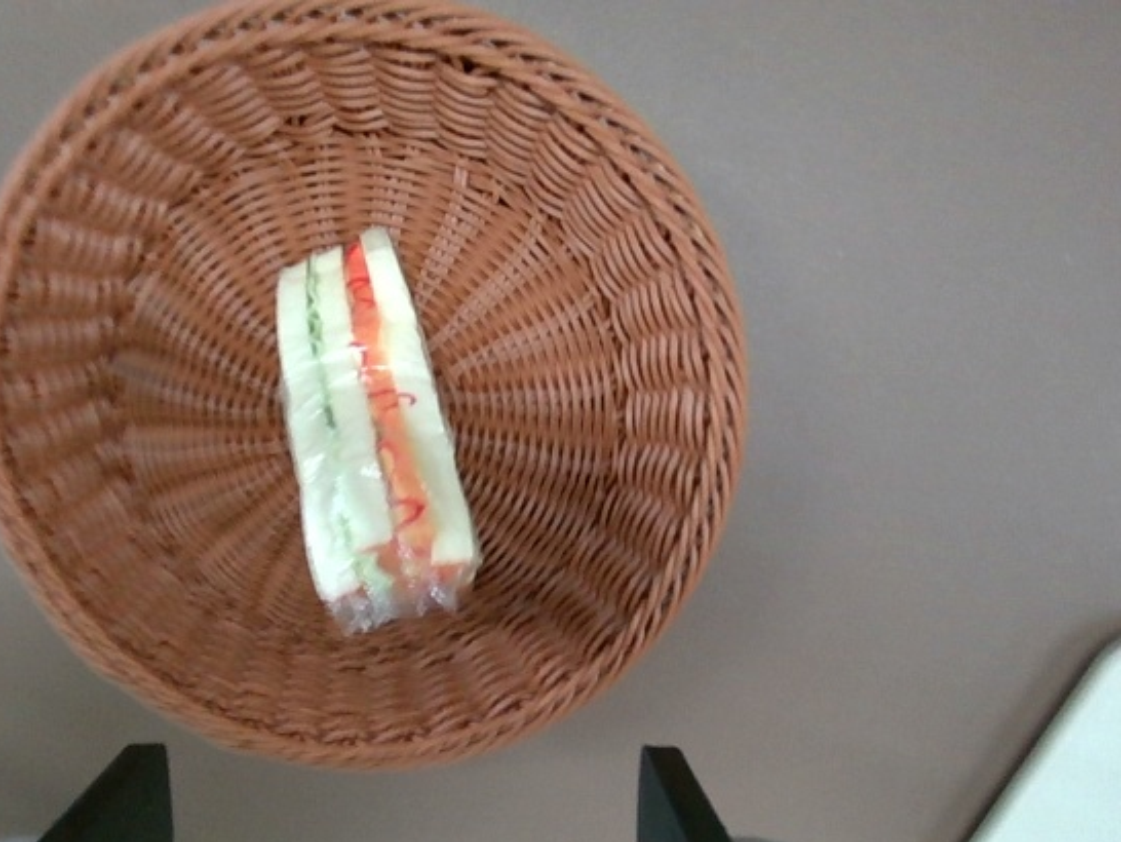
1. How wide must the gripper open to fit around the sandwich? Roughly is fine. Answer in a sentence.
The span of the sandwich from edge to edge is 54 millimetres.
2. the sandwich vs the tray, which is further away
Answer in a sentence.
Comparing the sandwich with the tray, the object at greater depth is the tray.
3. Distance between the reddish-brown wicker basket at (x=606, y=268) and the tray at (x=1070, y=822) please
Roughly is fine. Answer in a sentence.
Measured in 3D, the distance from the reddish-brown wicker basket to the tray is 354 millimetres.
